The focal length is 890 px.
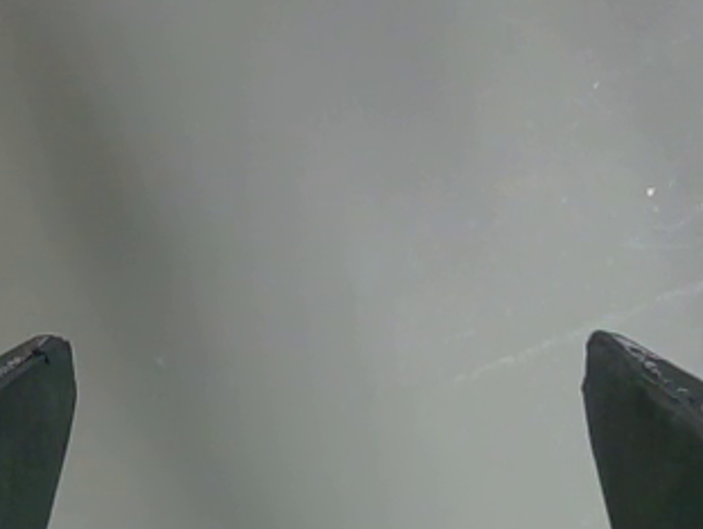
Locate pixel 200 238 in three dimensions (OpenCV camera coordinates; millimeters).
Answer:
(-58, -10, 334)

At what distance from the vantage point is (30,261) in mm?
335

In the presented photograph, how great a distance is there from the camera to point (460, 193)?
332 mm

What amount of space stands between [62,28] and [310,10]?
9.1 cm

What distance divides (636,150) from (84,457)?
0.25 m

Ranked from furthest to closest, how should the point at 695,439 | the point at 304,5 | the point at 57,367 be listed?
the point at 304,5
the point at 57,367
the point at 695,439

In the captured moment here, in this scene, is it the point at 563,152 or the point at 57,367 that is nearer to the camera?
the point at 57,367

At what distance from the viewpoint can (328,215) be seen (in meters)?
0.33

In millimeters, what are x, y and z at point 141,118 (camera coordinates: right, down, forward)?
(-78, -54, 323)

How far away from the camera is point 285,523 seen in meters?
0.36

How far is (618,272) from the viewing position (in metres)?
0.34

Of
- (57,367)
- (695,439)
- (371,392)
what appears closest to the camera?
(695,439)

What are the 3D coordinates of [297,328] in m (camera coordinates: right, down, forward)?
(-0.021, 0.025, 0.343)

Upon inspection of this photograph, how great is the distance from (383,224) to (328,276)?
29 mm

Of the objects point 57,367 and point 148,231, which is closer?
point 57,367

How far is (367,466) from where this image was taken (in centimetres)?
35.8

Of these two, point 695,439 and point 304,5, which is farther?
point 304,5

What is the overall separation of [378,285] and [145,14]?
13.2 centimetres

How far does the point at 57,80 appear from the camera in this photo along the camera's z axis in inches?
12.55

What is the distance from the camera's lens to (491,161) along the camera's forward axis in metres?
0.33

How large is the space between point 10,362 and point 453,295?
9.11 inches

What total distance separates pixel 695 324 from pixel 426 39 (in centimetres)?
15.1

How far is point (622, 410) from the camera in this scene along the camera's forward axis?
0.13 metres
